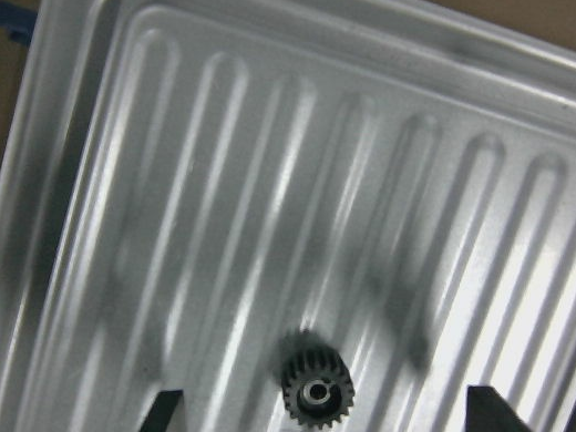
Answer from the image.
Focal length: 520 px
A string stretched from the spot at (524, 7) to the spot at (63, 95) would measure 13.7 centimeters.
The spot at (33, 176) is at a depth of 15.1 centimeters.
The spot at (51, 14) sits 14.0 centimeters from the camera.
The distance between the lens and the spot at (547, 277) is 16.2 centimeters.
